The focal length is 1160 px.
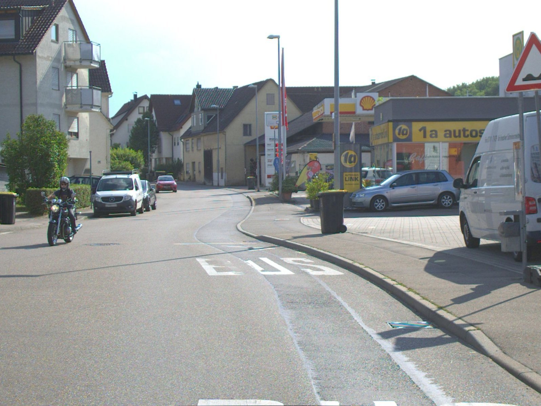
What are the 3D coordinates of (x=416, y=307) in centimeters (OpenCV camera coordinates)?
(179, 128, 1430)

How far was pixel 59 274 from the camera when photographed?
1865 cm

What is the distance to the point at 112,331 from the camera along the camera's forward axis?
461 inches

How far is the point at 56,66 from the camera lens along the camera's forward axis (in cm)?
6790

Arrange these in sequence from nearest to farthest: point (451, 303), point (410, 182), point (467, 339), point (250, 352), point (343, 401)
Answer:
point (343, 401) < point (250, 352) < point (467, 339) < point (451, 303) < point (410, 182)

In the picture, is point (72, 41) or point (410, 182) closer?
point (410, 182)

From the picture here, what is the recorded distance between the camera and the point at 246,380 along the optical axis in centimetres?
889

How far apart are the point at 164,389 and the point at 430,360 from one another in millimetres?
2693

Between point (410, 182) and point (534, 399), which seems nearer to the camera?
point (534, 399)

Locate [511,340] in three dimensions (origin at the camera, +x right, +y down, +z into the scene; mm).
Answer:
(2209, 1250, 10647)

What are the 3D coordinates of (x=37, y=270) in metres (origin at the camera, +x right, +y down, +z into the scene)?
(-3.91, 1.12, 19.40)

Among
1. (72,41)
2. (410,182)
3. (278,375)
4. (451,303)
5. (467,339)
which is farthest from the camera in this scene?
(72,41)

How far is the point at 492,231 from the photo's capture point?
2137cm

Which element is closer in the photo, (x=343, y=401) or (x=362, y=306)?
(x=343, y=401)

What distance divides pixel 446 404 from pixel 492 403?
34 cm

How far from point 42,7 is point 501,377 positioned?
62.0m

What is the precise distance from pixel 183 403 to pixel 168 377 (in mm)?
998

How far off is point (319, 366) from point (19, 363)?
8.19 feet

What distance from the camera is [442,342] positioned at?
1118 centimetres

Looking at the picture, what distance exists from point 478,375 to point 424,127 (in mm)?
36806

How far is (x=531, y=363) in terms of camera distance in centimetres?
965

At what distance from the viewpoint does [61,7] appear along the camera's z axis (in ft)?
230

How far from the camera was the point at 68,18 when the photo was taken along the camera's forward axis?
69.7m
